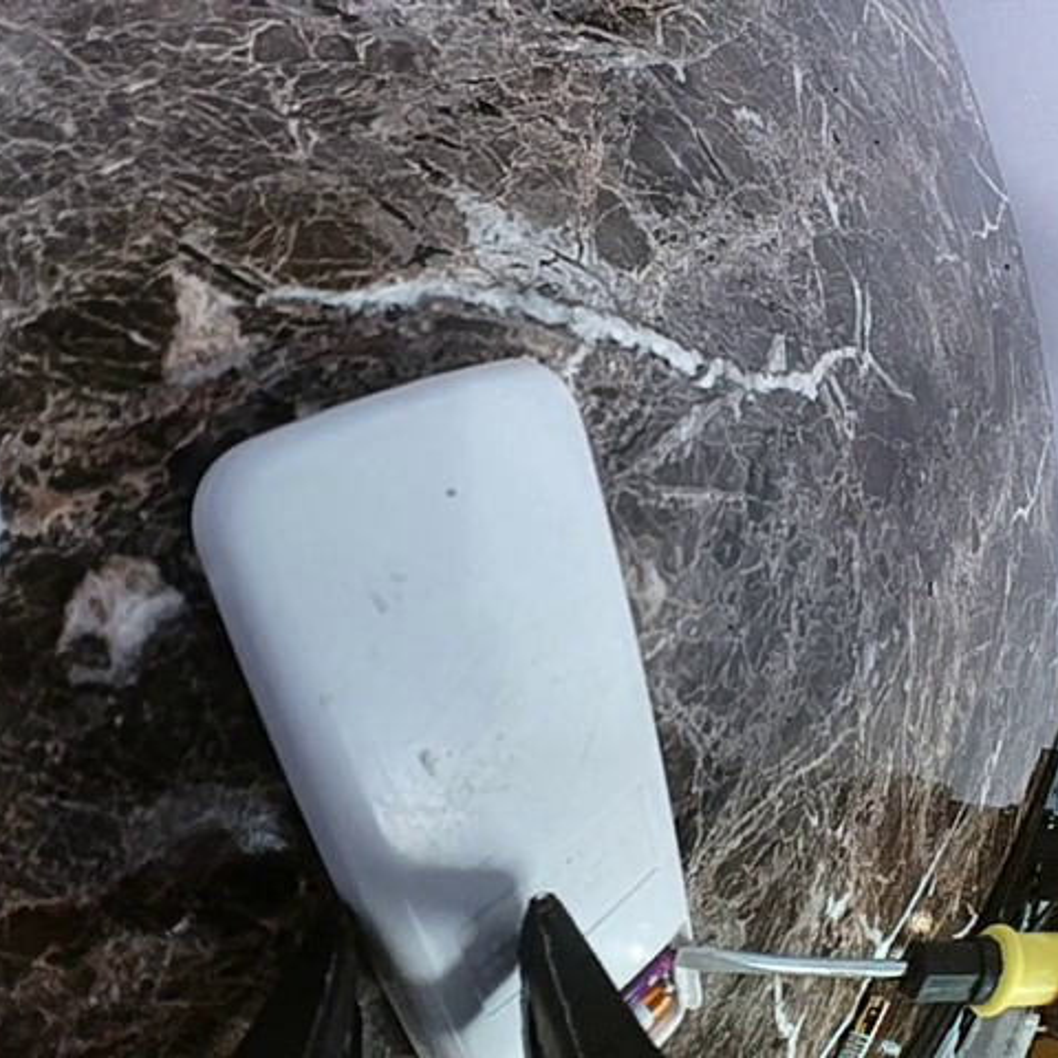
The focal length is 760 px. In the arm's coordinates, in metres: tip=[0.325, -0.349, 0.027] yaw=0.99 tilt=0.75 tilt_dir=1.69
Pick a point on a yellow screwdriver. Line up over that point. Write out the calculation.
Yellow screwdriver: pixel (999, 970)
Spot straight below the gripper: (442, 932)
Error right in the image ≈ 0.091 m
Error up in the image ≈ -0.031 m
Image right, in the arm's axes = (cos(yaw), sin(yaw)) = (cos(0.99), sin(0.99)) = (0.549, 0.836)
Image up, in the arm's axes = (-sin(yaw), cos(yaw)) = (-0.836, 0.549)
Move = error right × image right + error up × image up = 0.091 × (0.549, 0.836) + (-0.031) × (-0.836, 0.549) = (0.076, 0.059) m
Goal = tip + move = (0.325, -0.349) + (0.076, 0.059) = (0.401, -0.290) m
Length of the move = √(0.076² + 0.059²) = 0.096 m
Lined up before the move (within 0.02 m)? 0.096 ≥ 0.02, so no
